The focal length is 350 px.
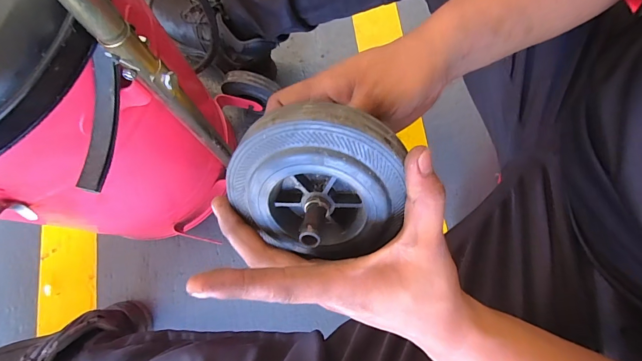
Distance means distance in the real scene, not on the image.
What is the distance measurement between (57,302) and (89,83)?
20.89 inches

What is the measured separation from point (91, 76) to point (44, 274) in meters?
0.54

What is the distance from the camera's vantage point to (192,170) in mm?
580

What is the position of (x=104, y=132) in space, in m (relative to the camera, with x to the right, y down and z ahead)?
(-0.180, -0.040, 0.291)

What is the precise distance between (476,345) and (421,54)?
0.658 ft

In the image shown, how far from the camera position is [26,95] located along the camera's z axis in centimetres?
23.8

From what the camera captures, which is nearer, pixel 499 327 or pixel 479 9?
pixel 499 327

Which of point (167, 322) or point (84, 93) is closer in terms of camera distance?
point (84, 93)

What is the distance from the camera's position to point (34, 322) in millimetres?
625

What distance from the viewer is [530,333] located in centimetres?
25.0

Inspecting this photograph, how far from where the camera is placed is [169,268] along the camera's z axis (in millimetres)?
649

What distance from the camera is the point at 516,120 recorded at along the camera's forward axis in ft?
1.38

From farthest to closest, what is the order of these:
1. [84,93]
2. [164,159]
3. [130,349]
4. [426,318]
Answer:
1. [164,159]
2. [130,349]
3. [84,93]
4. [426,318]

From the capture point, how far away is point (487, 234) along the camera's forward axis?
0.37m

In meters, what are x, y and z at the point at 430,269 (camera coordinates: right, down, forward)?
(0.065, 0.053, 0.210)

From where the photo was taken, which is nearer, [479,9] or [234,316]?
[479,9]

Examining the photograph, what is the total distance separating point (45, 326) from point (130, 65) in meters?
0.58

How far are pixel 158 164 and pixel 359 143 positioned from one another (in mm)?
431

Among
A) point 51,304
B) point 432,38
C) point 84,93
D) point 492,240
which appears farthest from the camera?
point 51,304

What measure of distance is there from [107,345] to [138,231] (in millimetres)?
168

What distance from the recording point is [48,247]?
0.65m

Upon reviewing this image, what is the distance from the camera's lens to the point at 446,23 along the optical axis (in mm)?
264

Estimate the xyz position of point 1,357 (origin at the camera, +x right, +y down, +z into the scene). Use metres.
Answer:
(-0.479, 0.265, 0.525)
